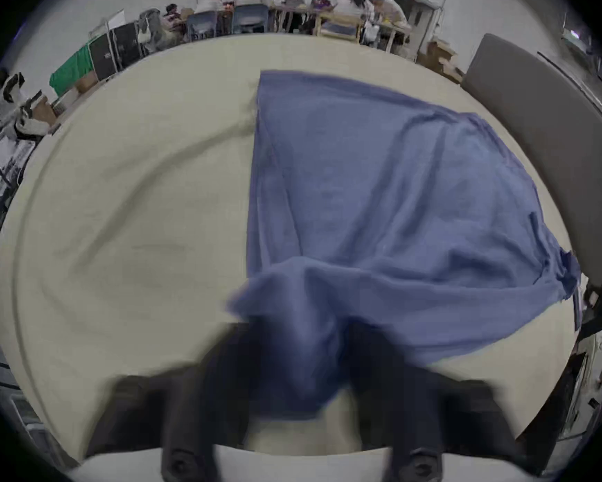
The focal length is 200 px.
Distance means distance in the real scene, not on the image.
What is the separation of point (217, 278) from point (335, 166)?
5.89 inches

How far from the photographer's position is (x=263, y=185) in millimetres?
161

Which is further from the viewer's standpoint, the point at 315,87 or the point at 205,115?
the point at 315,87

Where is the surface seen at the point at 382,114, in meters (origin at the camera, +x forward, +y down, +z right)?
(0.231, -0.183, 0.119)

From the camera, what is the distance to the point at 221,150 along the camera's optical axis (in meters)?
0.169

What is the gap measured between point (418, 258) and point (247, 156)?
0.616ft

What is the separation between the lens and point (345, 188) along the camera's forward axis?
0.183 metres

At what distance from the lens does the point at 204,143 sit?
0.567ft

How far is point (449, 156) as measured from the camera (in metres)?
0.222

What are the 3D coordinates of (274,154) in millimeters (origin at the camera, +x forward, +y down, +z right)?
(178, -83, -26)

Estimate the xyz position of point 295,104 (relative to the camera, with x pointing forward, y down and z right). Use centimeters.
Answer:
(21.4, -17.6, -0.8)

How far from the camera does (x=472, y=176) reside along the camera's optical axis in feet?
0.691

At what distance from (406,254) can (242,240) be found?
144 mm

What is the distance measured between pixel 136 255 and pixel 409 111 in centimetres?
40.3

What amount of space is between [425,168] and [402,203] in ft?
0.247

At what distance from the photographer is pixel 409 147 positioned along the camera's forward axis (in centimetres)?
21.1

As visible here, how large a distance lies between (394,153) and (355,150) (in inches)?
2.02

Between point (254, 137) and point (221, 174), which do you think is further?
point (254, 137)

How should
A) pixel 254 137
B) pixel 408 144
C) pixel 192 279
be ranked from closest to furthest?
pixel 192 279
pixel 254 137
pixel 408 144

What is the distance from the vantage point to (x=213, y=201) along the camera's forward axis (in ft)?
0.472

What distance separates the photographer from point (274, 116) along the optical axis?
0.660ft

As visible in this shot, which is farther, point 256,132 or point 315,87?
point 315,87

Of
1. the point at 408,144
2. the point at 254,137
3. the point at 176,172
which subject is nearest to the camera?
the point at 176,172
